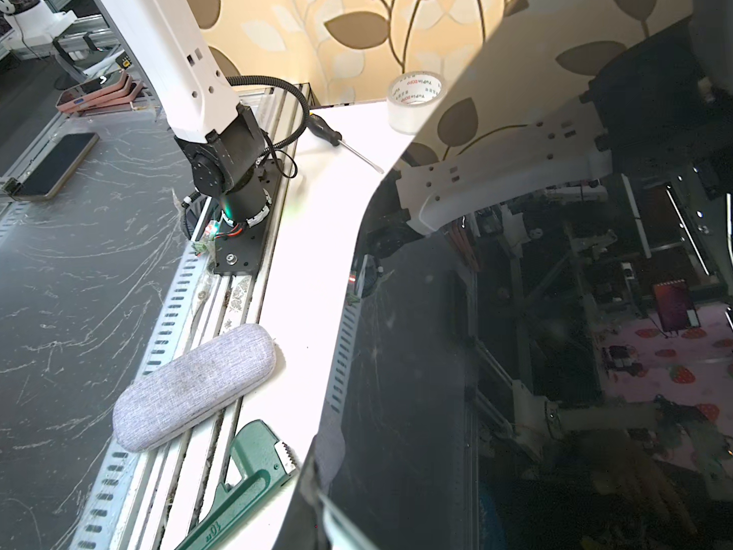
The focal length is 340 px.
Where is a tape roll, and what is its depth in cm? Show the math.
Location: (416, 92)
Endpoints: (390, 125), (431, 72)
Size in pixels = √((431 - 390)² + (125 - 72)²) = 67 px
Real size ≈ 10.1 cm
Distance from the camera = focal length · real size / size in pixels = 340 · 10.1 / 67 = 51.3 cm
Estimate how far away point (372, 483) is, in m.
0.075
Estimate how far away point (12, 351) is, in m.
0.429
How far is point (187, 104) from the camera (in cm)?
31.8
